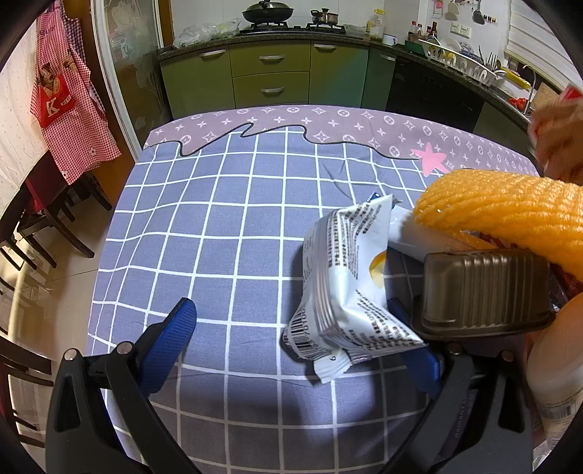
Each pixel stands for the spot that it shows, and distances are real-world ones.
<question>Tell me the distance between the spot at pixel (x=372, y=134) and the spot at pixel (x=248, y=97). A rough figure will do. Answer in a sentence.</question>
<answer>They're about 1.25 meters apart.</answer>
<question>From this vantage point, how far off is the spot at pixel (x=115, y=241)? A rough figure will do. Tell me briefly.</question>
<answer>Close to 0.14 meters.</answer>
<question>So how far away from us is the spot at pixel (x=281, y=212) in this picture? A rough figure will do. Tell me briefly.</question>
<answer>Estimated at 0.15 meters.</answer>
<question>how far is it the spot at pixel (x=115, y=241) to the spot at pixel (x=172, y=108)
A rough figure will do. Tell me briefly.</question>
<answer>Around 1.32 meters, point to point.</answer>
